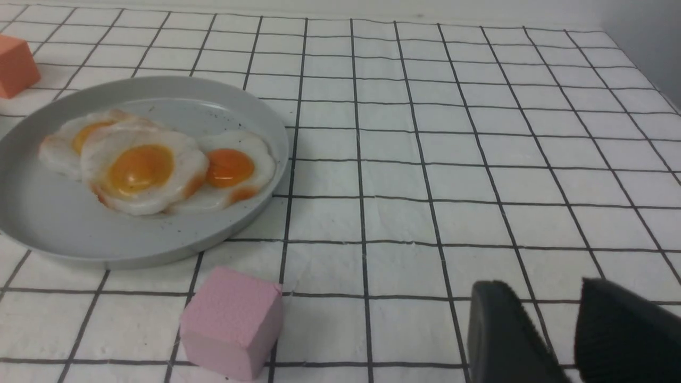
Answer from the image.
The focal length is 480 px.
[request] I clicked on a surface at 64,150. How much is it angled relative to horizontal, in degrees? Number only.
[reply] 14
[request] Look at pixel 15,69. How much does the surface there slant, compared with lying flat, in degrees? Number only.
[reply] 89
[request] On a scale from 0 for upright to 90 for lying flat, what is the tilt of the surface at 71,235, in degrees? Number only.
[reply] 87
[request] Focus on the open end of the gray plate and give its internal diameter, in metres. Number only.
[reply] 0.180
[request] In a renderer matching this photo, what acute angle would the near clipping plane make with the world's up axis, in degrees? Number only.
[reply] 43
